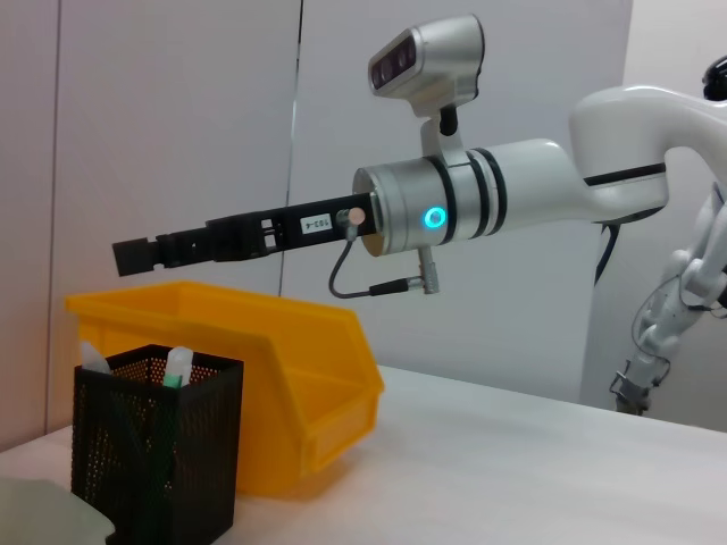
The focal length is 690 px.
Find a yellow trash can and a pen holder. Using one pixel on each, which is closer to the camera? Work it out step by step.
Yellow trash can: pixel (314, 386), depth: about 60.0 cm
Pen holder: pixel (155, 445), depth: about 38.6 cm
Depths: 38.6 < 60.0
Closer: pen holder
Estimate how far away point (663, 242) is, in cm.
243.7
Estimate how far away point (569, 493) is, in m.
0.563
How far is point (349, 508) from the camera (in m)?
0.501
